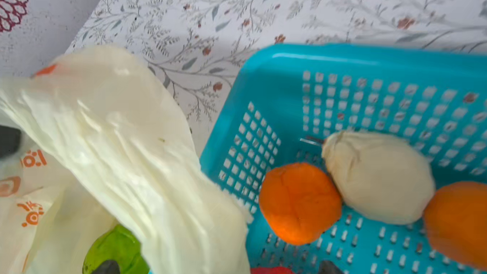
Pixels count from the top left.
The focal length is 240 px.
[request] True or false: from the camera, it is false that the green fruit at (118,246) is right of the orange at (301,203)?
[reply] true
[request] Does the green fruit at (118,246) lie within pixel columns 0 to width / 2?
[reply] yes
